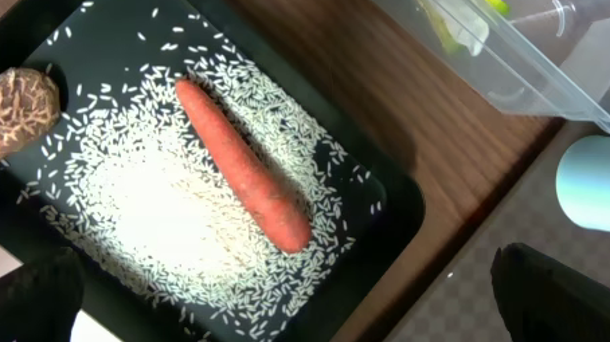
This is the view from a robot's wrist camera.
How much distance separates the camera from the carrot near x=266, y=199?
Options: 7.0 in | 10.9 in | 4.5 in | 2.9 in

10.9 in

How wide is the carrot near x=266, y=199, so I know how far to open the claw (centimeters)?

2.3 cm

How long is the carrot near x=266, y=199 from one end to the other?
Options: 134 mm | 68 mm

134 mm

